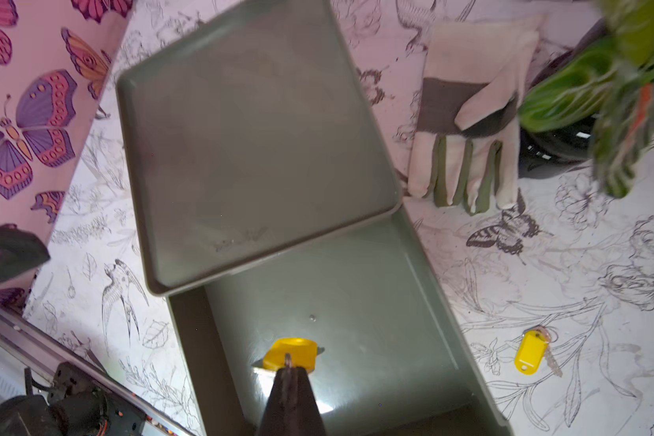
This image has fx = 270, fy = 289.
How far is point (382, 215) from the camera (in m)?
0.17
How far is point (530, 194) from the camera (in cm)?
33.3
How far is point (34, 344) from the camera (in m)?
0.52
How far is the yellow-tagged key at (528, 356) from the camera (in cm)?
30.1
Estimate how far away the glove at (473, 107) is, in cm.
36.3
